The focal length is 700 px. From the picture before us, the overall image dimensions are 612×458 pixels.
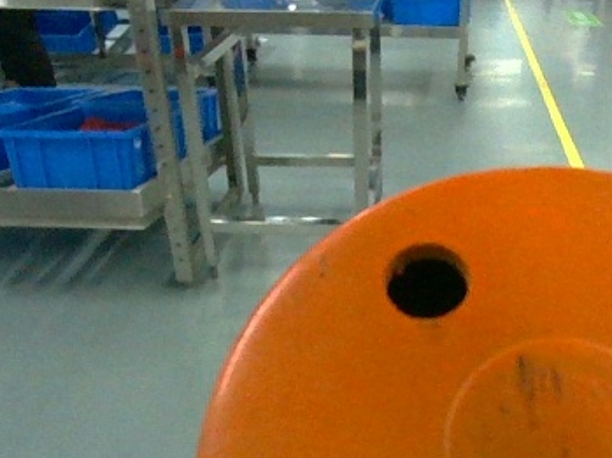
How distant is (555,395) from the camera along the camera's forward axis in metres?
0.070

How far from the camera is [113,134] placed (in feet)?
6.278

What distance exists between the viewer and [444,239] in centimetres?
8.4

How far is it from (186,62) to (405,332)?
1960 mm

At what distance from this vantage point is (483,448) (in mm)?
69

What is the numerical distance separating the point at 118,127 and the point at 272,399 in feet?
7.672

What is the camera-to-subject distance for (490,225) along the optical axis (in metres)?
0.084

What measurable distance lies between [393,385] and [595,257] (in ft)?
0.093

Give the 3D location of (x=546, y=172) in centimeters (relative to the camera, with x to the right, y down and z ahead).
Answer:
(3.1, -0.7, 8.8)

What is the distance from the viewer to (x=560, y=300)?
0.253 ft

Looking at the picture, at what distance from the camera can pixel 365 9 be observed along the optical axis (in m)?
1.859

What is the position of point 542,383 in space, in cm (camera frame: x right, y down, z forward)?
(2.5, 1.6, 7.1)

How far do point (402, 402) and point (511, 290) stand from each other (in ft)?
0.060

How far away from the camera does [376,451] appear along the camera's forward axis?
7.2 cm

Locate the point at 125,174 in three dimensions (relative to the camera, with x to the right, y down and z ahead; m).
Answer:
(-0.466, -0.137, 1.948)

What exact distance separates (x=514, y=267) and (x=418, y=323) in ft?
0.044

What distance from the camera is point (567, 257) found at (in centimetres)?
8.0
